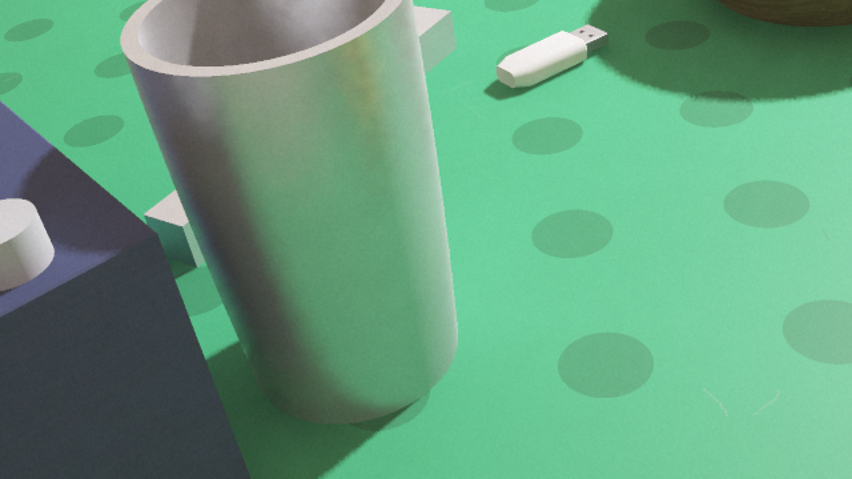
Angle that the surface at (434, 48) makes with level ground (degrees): 90
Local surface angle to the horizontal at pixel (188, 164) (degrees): 89
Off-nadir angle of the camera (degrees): 54
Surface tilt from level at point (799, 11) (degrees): 53
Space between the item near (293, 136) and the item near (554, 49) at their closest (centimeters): 11.2
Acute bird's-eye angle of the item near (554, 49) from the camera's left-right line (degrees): 33
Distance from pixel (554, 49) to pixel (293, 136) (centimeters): 20.1
